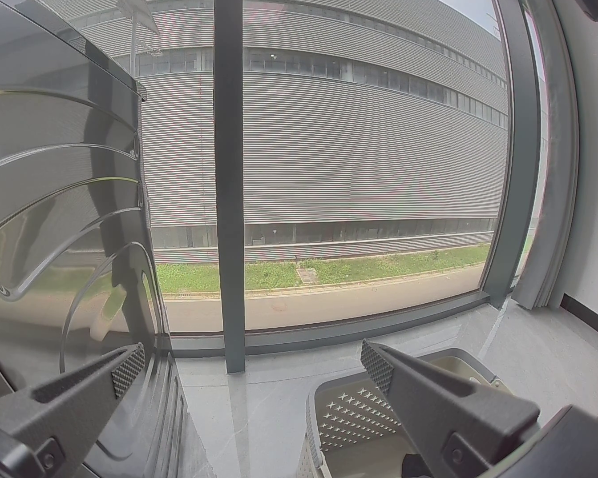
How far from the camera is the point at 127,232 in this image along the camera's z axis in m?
0.266

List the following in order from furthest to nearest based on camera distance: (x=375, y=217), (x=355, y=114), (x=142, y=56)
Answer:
(x=375, y=217)
(x=355, y=114)
(x=142, y=56)

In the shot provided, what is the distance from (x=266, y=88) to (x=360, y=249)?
2.125 feet

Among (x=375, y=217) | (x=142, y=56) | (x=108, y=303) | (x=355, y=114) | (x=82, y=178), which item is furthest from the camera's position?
(x=375, y=217)

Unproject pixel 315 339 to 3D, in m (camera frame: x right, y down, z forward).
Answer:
(0.073, 0.394, 0.877)

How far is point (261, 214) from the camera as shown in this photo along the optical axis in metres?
0.727

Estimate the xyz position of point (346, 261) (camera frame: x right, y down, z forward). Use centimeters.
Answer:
(18.1, 8.4, 88.8)

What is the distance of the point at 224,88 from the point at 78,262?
47.9cm

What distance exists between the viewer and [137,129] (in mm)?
291

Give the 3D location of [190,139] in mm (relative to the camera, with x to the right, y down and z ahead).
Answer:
(-296, -283, 563)

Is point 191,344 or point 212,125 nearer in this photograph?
point 212,125

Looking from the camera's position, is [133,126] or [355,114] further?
[355,114]

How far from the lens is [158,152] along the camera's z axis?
0.550m

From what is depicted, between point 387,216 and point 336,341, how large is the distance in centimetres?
53.0

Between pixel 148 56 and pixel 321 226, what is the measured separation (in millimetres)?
768

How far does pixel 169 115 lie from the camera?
1.726ft

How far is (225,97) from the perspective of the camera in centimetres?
45.4

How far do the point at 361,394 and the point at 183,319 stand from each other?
0.652 meters

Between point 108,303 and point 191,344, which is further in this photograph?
point 191,344

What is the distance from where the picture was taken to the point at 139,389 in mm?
252

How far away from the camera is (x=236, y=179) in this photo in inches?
20.61

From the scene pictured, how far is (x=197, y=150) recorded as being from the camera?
1.900 ft

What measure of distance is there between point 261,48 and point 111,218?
25.62 inches
